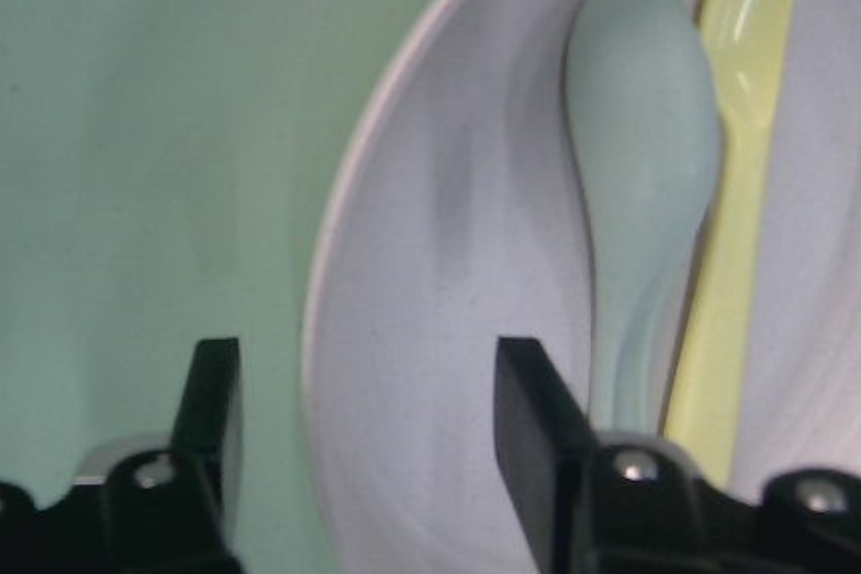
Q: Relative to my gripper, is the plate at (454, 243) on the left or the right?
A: Right.
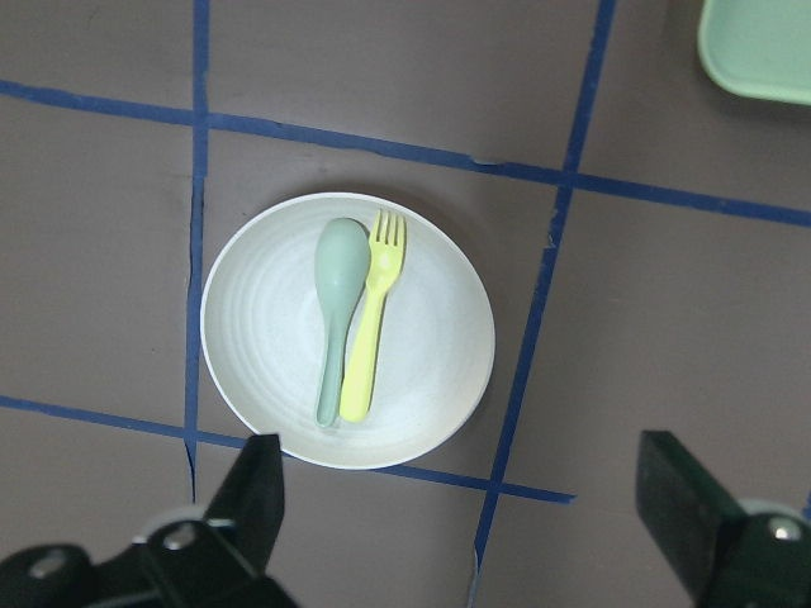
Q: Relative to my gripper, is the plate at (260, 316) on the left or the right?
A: Left.
